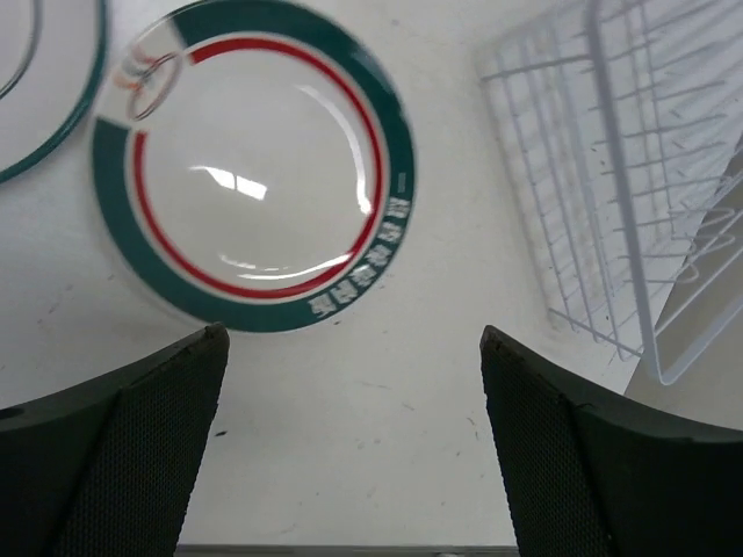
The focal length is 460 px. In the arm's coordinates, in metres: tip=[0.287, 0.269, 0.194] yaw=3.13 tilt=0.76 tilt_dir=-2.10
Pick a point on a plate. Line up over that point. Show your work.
Plate: pixel (253, 167)
Going straight down, the gripper lands at: (249, 251)
Offset right in the picture ≈ 0.005 m
Offset up in the picture ≈ 0.055 m
Picture right, in the arm's axes = (cos(yaw), sin(yaw)) = (cos(3.13), sin(3.13)) = (-1.000, 0.012)
Picture up, in the arm's axes = (-sin(yaw), cos(yaw)) = (-0.012, -1.000)
Move = offset right * picture right + offset up * picture up = 0.005 * (-1.000, 0.012) + 0.055 * (-0.012, -1.000) = (-0.006, -0.055) m
Target = tip + move = (0.287, 0.269) + (-0.006, -0.055) = (0.281, 0.214) m
Length of the move = sqrt((-0.006)^2 + (-0.055)^2) = 0.055 m
Lined up already (within 0.02 m)? 0.055 >= 0.02, so no
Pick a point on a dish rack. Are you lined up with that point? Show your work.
Dish rack: pixel (610, 226)
Going straight down, the gripper lands at: (249, 251)
Offset right in the picture ≈ 0.367 m
Offset up in the picture ≈ -0.001 m
Picture right, in the arm's axes = (cos(yaw), sin(yaw)) = (cos(3.13), sin(3.13)) = (-1.000, 0.012)
Picture up, in the arm's axes = (-sin(yaw), cos(yaw)) = (-0.012, -1.000)
Move = offset right * picture right + offset up * picture up = 0.367 * (-1.000, 0.012) + (-0.001) * (-0.012, -1.000) = (-0.367, 0.005) m
Target = tip + move = (0.287, 0.269) + (-0.367, 0.005) = (-0.080, 0.274) m
Length of the move = sqrt((-0.367)^2 + 0.005^2) = 0.367 m
Lined up (within 0.02 m)? 0.367 >= 0.02, so no
